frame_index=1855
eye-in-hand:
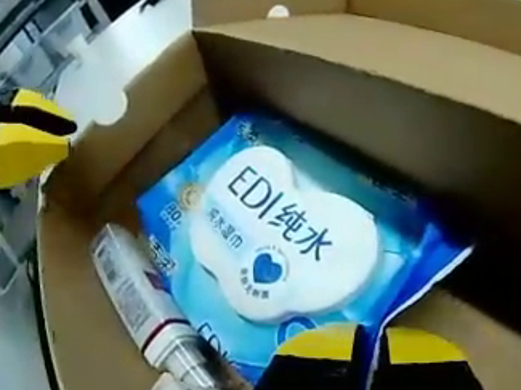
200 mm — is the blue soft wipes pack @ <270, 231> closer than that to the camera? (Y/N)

Y

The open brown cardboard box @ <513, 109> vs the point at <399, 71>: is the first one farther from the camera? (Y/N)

N

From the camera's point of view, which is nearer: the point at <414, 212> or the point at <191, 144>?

the point at <414, 212>

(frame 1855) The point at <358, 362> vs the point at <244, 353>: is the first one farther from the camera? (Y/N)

N

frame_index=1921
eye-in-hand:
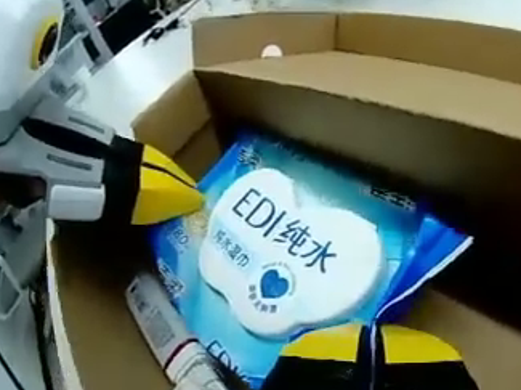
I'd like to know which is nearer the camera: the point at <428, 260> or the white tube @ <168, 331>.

the point at <428, 260>

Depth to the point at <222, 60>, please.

approximately 248 mm

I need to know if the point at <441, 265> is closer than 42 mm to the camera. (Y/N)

N

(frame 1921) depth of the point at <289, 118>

approximately 178 mm

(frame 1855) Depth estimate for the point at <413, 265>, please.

approximately 109 mm

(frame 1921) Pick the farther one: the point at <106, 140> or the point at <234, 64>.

the point at <234, 64>

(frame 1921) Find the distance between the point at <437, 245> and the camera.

approximately 109 mm

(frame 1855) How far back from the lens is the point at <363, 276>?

approximately 122 mm

